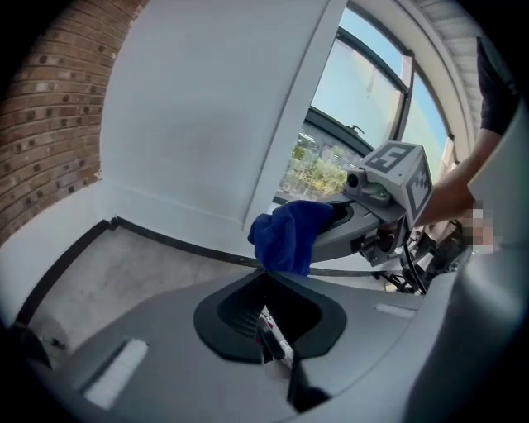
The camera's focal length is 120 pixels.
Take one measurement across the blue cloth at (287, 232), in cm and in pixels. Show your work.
Physical size: about 6.2 cm
Edge pixels: (256, 218), (312, 243)
Size in pixels = sqrt((312 - 256)^2 + (243 - 218)^2) = 61 px
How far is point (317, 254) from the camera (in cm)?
12.0
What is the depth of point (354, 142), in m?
0.74
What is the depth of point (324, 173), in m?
0.94
